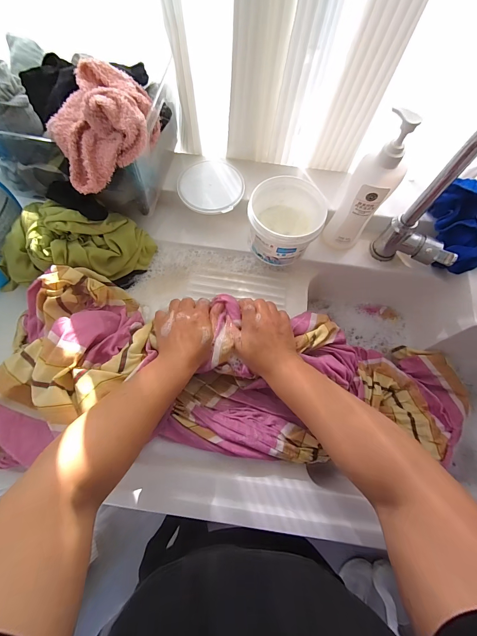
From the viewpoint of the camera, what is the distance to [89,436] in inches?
10.92

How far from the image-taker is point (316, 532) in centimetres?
40.4

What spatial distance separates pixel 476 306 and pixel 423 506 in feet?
1.282

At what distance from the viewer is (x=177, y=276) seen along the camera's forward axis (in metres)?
0.548

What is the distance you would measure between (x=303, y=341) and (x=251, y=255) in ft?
0.671

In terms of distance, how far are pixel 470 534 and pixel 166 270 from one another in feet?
1.700

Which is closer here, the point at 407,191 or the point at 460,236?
the point at 460,236

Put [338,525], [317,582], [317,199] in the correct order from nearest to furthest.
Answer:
[317,582] < [338,525] < [317,199]

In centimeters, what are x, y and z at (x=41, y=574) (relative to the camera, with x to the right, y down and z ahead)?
(-13.5, 17.5, 19.3)

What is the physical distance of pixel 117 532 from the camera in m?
1.237

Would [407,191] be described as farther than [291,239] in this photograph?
Yes

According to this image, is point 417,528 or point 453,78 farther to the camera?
point 453,78

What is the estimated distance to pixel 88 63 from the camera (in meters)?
0.377

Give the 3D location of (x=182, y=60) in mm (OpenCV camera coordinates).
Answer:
(-84, -379, 426)

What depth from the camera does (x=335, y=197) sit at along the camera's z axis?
582 mm

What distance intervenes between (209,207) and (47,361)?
36.7 cm

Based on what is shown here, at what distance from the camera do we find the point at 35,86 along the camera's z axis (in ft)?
1.474

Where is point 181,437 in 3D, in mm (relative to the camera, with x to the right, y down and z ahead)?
(-86, 177, 427)

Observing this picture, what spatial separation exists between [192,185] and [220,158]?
10.0cm

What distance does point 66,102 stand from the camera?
42.1 centimetres

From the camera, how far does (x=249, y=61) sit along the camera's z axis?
0.404 meters

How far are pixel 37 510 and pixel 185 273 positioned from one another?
40.6 cm

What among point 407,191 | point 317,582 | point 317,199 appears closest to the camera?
point 317,582
